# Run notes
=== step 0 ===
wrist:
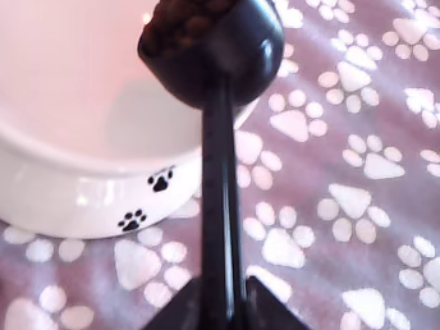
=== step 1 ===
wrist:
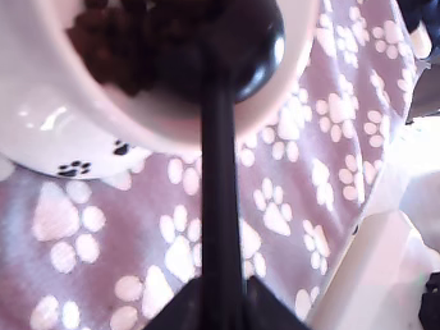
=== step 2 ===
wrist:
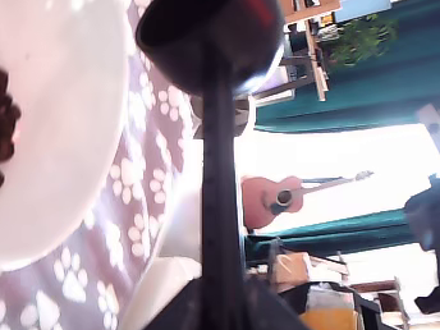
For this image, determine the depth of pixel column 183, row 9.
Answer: 19.4 centimetres
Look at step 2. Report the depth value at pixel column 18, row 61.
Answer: 23.3 centimetres
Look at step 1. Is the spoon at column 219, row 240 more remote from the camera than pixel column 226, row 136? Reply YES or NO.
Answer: NO
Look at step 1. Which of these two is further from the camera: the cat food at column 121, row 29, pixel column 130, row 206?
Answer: Pixel column 130, row 206
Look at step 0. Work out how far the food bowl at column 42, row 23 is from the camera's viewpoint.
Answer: 21.6 centimetres
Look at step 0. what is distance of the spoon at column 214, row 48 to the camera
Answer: 16.9 centimetres
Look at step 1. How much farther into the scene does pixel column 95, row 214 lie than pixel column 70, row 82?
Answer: 6.5 centimetres
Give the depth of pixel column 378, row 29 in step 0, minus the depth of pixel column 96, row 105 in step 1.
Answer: 21.2 centimetres
